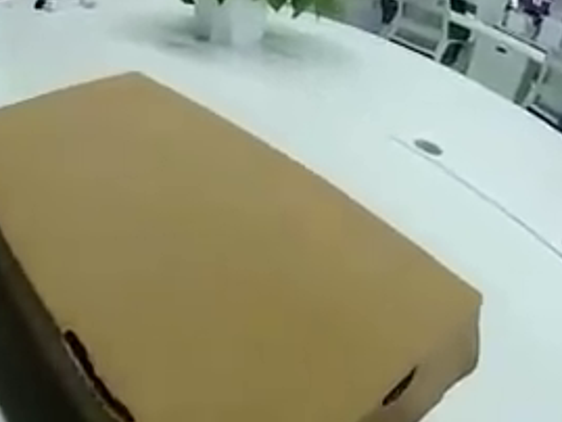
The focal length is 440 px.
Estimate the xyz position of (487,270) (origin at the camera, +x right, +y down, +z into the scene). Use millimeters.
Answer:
(187, 45, 363)

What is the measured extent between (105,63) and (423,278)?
61.4cm

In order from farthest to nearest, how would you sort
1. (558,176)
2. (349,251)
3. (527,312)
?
(558,176)
(527,312)
(349,251)

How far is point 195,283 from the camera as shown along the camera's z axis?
0.159 metres

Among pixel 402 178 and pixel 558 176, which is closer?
pixel 402 178

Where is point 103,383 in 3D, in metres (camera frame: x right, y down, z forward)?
(-0.053, 0.051, 0.117)

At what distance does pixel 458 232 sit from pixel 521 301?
0.301 feet

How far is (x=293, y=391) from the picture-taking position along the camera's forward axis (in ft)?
0.415

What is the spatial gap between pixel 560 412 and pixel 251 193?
0.265m

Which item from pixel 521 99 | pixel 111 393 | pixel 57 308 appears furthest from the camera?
pixel 521 99

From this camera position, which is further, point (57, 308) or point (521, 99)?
point (521, 99)

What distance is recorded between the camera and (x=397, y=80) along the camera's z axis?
80.5 cm

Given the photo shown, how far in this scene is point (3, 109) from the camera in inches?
10.21

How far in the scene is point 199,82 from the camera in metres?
0.593

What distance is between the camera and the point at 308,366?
13.5 cm

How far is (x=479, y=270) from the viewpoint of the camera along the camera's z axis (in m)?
0.360

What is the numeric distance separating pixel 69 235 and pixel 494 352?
28.5 cm

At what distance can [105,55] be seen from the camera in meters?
0.669

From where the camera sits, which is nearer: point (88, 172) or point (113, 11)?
point (88, 172)

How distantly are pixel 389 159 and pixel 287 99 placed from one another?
173mm

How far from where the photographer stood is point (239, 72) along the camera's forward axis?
2.166ft

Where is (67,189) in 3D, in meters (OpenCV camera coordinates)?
(-0.102, -0.014, 0.197)

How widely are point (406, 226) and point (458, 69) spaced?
3214 millimetres
